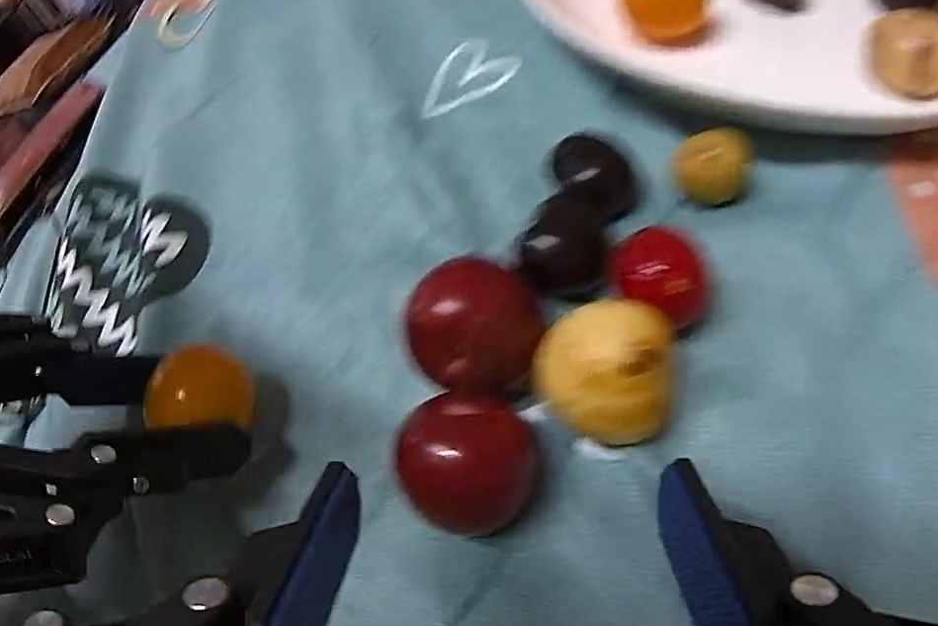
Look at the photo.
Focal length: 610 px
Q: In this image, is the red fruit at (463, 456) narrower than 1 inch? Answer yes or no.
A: no
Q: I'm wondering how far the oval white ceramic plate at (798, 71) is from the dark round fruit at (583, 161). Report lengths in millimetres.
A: 108 millimetres
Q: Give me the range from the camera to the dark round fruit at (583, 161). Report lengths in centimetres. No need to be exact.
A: 20 centimetres
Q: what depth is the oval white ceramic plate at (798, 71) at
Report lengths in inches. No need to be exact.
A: 9 inches
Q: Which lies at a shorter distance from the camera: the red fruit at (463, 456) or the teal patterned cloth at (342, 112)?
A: the red fruit
